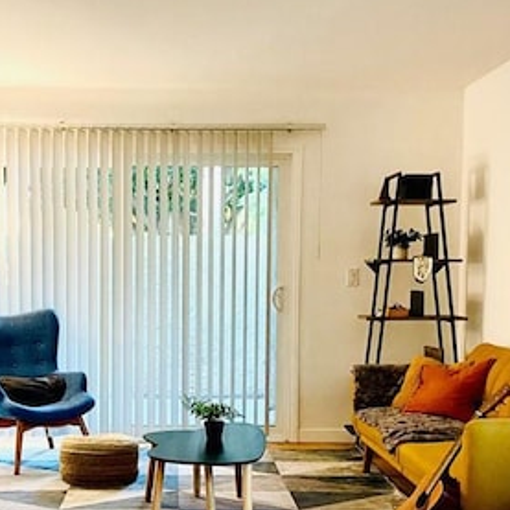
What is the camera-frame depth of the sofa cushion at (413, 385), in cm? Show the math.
Edge pixels: (436, 359), (391, 405)
Physical size parallel to the image plane ≈ 37.8 cm
Size in the image = √((436 - 391)² + (405 - 359)²) = 64 px
Focal length ≈ 870 px
Depth = focal length × physical size / size in the image = 870 × 37.8 / 64 = 513.8 cm
